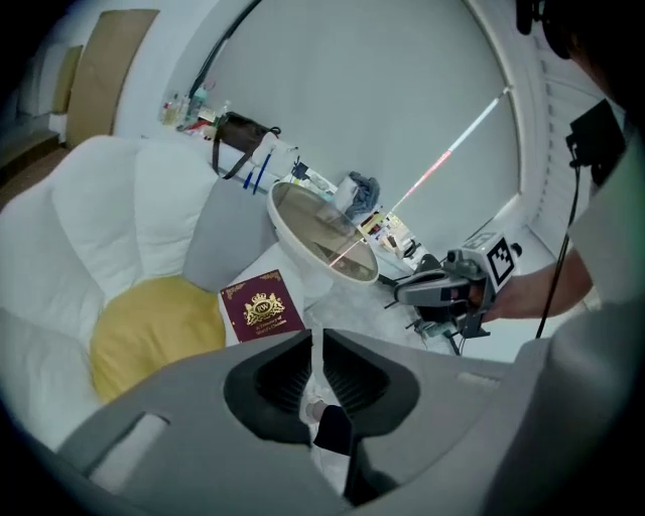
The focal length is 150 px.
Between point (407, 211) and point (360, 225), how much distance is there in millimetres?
549

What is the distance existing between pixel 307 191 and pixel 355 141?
51.6 centimetres

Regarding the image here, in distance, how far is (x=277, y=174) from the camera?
80.7 cm

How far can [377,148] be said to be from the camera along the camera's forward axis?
92.0 cm

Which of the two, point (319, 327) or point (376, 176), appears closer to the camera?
point (319, 327)

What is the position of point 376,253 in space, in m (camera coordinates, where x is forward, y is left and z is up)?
(1.403, -0.519, 0.021)

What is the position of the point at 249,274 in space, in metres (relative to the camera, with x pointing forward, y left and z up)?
(0.425, 0.216, -0.057)

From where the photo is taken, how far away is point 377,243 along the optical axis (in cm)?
129.9

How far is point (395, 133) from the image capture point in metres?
0.84

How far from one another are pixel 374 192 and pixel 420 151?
1.904ft

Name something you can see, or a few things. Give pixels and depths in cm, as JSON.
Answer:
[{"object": "book", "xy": [261, 308], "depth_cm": 34.4}]

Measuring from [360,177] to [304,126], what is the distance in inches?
19.80

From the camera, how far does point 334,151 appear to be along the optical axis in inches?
36.14

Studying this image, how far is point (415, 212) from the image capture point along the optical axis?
136.4 centimetres

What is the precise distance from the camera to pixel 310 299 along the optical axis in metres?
0.70

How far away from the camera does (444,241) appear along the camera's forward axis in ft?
5.82

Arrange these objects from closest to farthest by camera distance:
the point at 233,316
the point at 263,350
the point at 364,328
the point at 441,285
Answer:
the point at 263,350 < the point at 441,285 < the point at 233,316 < the point at 364,328

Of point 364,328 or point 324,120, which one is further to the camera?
point 364,328
